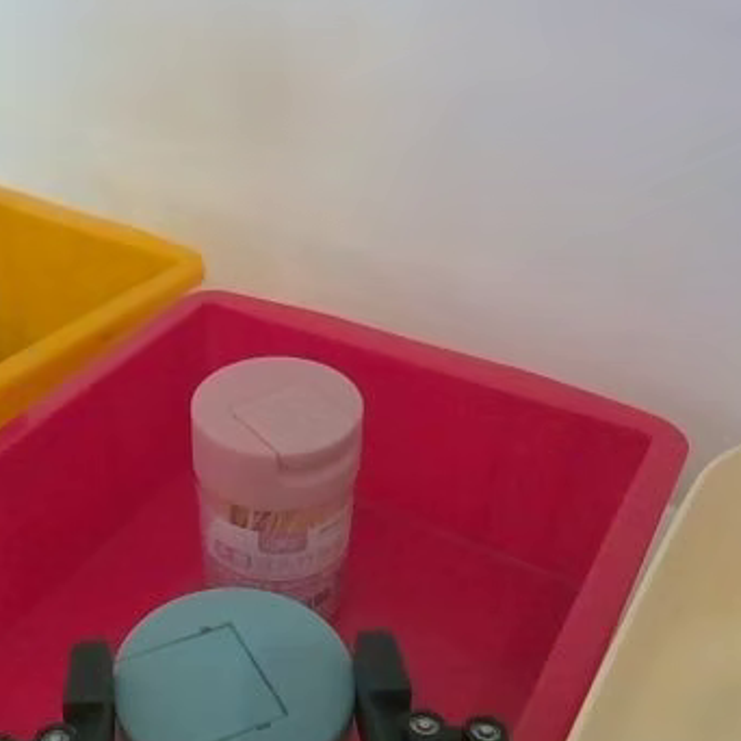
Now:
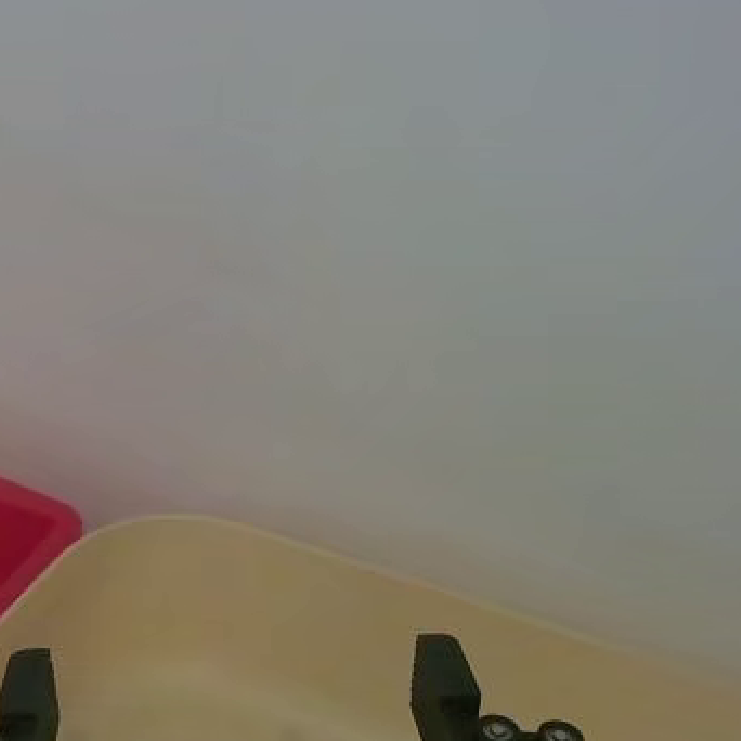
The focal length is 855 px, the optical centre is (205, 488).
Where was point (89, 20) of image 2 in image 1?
out of view
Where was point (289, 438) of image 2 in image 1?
out of view
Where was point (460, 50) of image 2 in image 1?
out of view
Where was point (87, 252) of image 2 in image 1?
[679, 79]
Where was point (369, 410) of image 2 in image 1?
out of view
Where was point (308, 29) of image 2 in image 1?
out of view
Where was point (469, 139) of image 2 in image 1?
out of view
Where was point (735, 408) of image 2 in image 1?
out of view
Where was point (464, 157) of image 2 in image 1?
out of view
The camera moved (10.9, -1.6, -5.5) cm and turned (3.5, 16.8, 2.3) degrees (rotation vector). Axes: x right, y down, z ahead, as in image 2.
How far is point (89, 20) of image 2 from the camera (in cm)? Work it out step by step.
Match in image 1: out of view, so can't triangulate
Depth ≈ 30.6 cm
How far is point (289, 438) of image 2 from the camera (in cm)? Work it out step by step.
Match in image 1: out of view, so can't triangulate
Depth ≈ 36.1 cm
